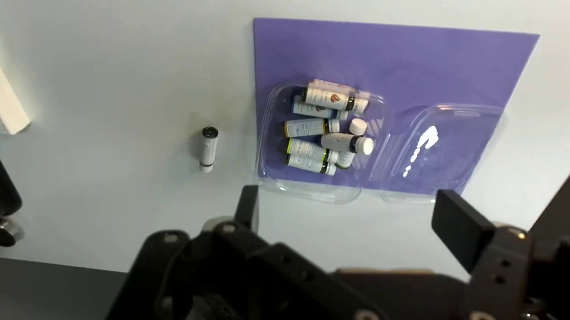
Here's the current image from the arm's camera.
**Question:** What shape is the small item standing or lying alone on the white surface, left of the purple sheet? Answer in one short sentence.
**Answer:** It is shaped like a small cylinder.

**Question:** Looking at this photo, what's the depth of the purple mat at (320, 48)?
**Answer:** ~40.4 cm

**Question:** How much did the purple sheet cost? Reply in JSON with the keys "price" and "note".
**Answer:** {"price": null, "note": "The photo can't show what the purple sheet cost."}

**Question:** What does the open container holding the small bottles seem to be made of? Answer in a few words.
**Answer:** Clear plastic

